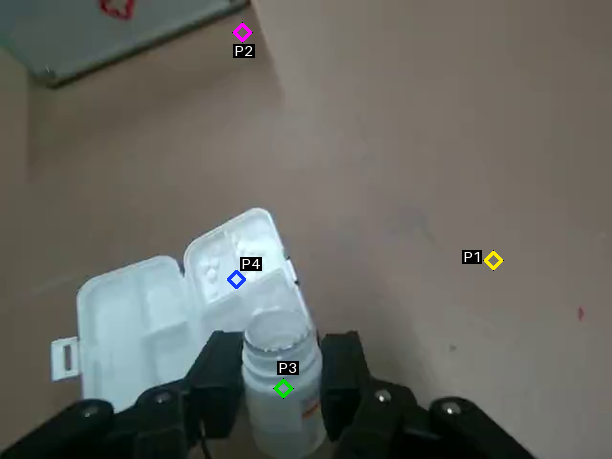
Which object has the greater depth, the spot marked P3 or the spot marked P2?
the spot marked P2
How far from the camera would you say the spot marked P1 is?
24.3 cm
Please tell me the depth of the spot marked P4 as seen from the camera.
25.7 cm
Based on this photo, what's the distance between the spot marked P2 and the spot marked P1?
33.3 cm
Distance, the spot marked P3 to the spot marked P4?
14.5 cm
